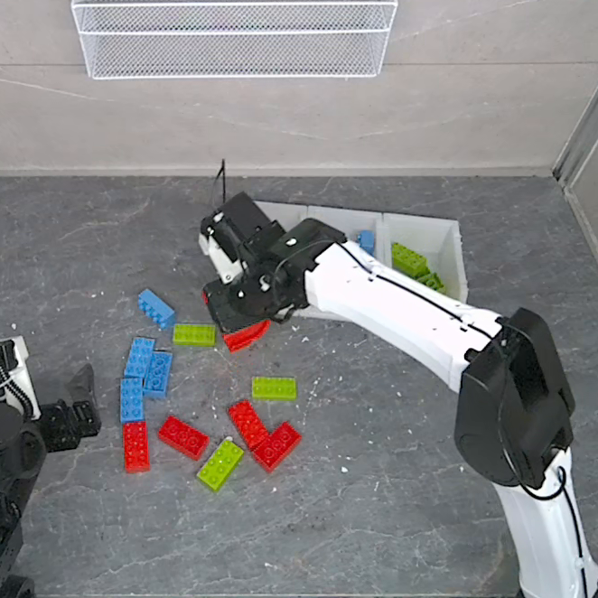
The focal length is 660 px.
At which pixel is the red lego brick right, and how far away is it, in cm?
(276, 444), 88.7 cm
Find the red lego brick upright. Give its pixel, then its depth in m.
(136, 438), 0.894 m
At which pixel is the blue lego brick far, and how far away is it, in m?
(160, 312), 1.011 m
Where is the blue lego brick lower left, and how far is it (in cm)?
(133, 387), 93.9 cm
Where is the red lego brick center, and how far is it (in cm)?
(244, 415), 91.1 cm
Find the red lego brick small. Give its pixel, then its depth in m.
(187, 439), 0.891 m
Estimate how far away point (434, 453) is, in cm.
89.8
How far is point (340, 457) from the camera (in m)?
0.896
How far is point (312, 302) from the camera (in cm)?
66.1
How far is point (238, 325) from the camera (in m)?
0.813
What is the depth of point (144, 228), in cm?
115.8
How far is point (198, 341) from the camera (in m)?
1.000
